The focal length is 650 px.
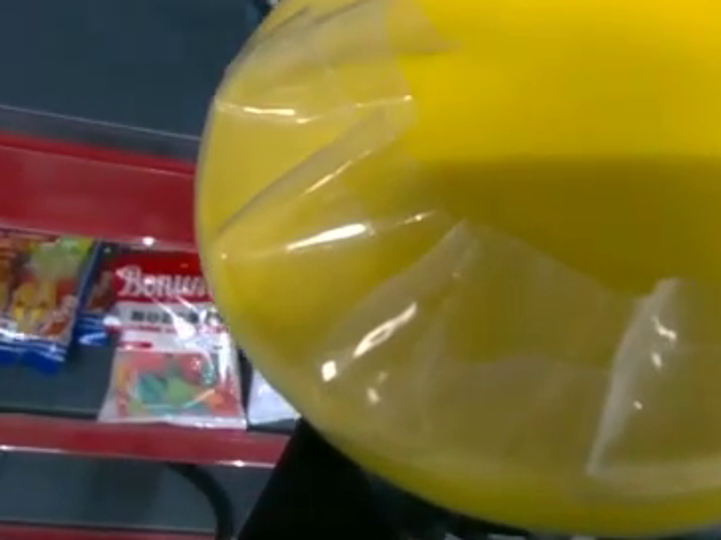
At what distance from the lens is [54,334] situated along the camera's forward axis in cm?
63.2

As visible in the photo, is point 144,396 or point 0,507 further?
point 0,507

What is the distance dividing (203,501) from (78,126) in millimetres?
796

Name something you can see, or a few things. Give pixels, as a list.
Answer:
- yellow lid (598,215)

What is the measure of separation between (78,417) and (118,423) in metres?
0.034

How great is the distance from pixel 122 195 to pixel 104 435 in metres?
0.419

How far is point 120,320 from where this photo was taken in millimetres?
643

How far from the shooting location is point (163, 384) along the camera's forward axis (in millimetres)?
631

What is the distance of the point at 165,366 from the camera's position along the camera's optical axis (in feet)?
2.077

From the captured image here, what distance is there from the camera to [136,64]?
0.962ft

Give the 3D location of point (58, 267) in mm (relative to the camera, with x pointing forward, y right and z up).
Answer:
(658, -272, 1)

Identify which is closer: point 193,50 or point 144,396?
point 193,50

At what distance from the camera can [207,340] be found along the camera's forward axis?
63.7 cm

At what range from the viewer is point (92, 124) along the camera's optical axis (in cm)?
27.6

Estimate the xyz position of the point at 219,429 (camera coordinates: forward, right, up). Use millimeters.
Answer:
(632, -127, -149)

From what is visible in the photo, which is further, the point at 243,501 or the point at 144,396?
the point at 243,501

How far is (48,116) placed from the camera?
0.276m

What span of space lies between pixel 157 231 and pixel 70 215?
33 mm
